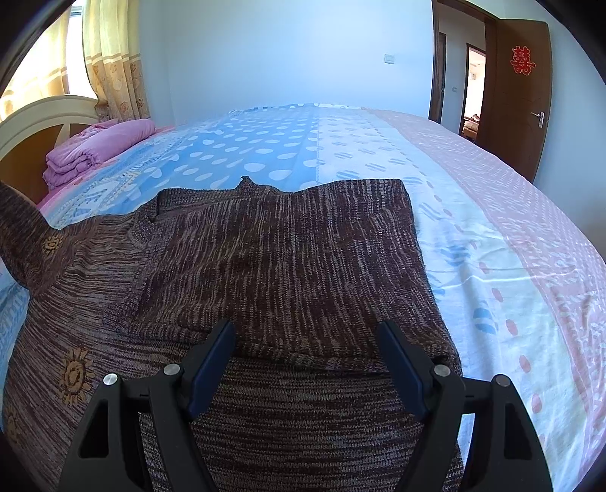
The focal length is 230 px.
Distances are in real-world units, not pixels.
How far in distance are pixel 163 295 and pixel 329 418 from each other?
130 mm

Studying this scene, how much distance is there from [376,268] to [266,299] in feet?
0.243

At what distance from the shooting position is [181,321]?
0.397 ft

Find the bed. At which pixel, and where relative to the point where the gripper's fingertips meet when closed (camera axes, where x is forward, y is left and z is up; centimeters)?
[492,242], offset (6.0, -19.9, 5.6)

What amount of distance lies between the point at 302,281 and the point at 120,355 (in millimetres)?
136

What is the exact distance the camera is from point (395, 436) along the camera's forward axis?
79 millimetres

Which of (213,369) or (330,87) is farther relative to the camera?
(330,87)

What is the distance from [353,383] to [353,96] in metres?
2.166

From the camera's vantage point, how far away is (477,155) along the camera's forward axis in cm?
44.9

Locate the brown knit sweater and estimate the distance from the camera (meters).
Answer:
(288, 257), 0.160 meters

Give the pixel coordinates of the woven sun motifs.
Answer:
[75, 374]

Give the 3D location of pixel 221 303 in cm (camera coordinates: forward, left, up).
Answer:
(13.3, 5.1, -2.6)

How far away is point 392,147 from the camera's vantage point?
0.400 meters

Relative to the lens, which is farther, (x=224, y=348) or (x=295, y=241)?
(x=295, y=241)

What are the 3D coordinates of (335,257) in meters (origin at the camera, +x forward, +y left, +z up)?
(0.158, -0.020, 0.002)

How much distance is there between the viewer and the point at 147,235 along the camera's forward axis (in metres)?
0.199

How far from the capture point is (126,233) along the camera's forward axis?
8.35 inches

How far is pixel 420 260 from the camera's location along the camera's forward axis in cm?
15.7

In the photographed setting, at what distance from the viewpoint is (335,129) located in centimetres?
49.9

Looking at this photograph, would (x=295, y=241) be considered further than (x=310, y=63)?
No
